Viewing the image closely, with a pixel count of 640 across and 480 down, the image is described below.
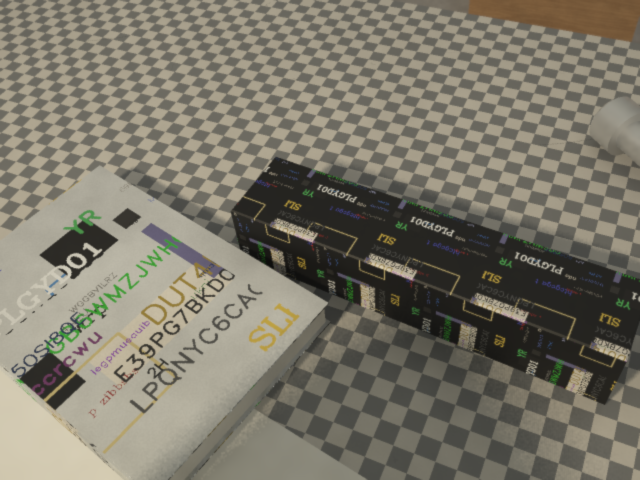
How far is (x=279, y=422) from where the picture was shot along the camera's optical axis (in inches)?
13.02

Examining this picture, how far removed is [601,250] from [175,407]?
0.784ft

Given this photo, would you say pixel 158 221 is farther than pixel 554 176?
No

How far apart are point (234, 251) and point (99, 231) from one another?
0.263 feet

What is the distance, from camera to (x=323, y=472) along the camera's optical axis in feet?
1.025

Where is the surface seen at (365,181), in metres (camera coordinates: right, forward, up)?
(0.028, 0.429, 0.036)

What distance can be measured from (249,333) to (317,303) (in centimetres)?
3.7

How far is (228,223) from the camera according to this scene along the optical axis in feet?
1.362

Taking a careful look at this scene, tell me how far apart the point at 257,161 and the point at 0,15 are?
299 millimetres

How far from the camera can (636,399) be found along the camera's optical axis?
1.067 ft

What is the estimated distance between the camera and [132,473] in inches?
11.80

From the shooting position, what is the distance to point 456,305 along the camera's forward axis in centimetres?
32.6

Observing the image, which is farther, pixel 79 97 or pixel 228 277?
pixel 79 97

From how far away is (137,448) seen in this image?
1.007ft

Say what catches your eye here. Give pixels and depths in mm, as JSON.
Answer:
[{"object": "box", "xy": [444, 276], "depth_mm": 328}]

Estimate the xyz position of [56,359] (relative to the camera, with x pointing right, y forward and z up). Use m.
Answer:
(-0.128, 0.340, -0.058)

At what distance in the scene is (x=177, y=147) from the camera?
18.20 inches

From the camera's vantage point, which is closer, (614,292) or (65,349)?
(614,292)
